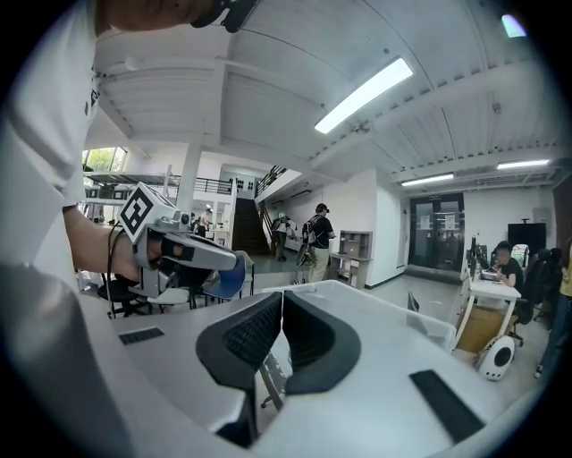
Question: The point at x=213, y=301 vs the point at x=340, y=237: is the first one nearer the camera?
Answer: yes

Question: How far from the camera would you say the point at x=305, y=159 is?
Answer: 2.99m

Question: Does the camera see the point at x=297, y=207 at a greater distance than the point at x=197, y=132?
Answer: yes

